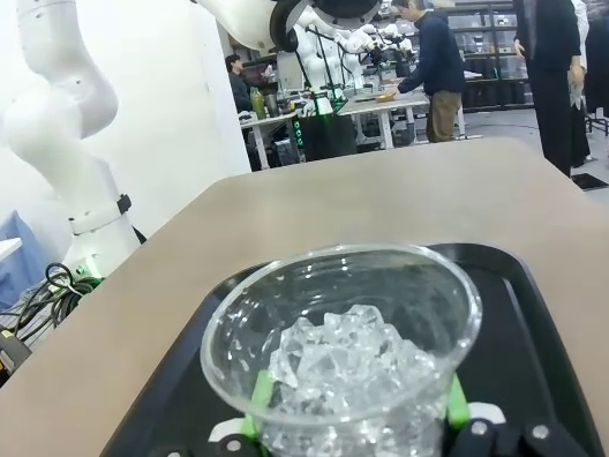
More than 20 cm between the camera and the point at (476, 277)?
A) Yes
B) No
A

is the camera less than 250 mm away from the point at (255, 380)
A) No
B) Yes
B

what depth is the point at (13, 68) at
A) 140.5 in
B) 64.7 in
B

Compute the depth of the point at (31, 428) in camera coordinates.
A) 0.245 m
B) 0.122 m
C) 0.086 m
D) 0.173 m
A

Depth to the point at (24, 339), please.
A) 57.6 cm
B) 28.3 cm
A

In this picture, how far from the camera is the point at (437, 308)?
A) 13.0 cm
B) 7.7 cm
A

